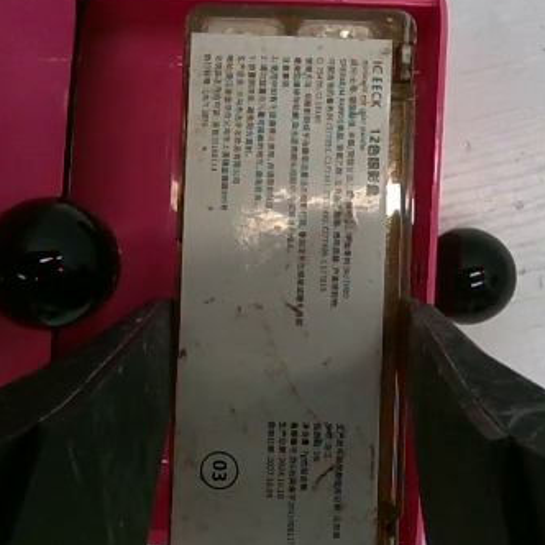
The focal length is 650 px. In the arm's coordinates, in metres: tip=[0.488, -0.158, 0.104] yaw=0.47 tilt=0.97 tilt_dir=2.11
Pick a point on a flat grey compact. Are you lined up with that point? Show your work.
Flat grey compact: at (291, 289)
Going straight down, the gripper lands at: (291, 316)
Error right in the picture ≈ 0.001 m
Error up in the picture ≈ 0.006 m
Picture right, in the arm's axes = (cos(yaw), sin(yaw)) = (cos(0.47), sin(0.47)) = (0.892, 0.453)
Picture up, in the arm's axes = (-sin(yaw), cos(yaw)) = (-0.453, 0.892)
Move = error right × picture right + error up × picture up = 0.001 × (0.892, 0.453) + 0.006 × (-0.453, 0.892) = (-0.002, 0.006) m
New position = tip + move = (0.488, -0.158) + (-0.002, 0.006) = (0.486, -0.152) m
Length of the move = √((-0.002)² + 0.006²) = 0.006 m
Lined up (within 0.02 m)? 0.006 < 0.02, so yes
